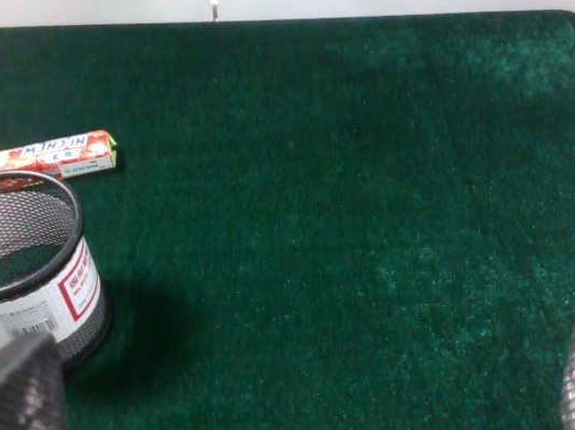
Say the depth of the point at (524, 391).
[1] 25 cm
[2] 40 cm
2
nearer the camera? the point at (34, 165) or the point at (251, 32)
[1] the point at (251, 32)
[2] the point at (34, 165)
2
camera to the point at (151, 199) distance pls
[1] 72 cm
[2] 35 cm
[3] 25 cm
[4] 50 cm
4
